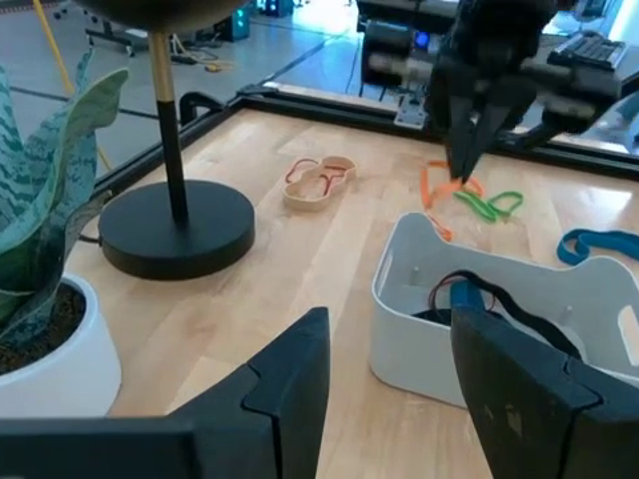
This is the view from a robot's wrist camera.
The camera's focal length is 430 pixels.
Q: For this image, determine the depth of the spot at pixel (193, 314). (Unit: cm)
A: 38.0
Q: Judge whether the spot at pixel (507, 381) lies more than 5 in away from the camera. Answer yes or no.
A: No.
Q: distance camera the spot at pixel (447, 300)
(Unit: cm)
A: 38.9
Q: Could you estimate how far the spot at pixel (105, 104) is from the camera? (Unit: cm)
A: 17.2
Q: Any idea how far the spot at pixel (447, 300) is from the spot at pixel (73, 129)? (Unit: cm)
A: 31.9
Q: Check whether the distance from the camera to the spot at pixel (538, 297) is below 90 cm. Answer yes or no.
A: Yes.
